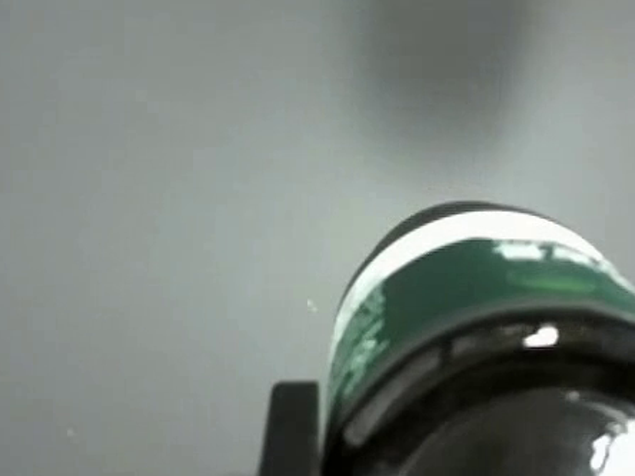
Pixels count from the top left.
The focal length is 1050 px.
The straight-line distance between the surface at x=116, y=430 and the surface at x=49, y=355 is 0.040 m.
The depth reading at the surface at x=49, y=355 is 0.398 m.
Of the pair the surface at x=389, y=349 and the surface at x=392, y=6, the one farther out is the surface at x=392, y=6.
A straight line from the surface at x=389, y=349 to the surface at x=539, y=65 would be 0.214 m long.
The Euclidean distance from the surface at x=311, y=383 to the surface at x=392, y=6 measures 0.214 m.
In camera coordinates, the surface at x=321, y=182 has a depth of 0.367 m.
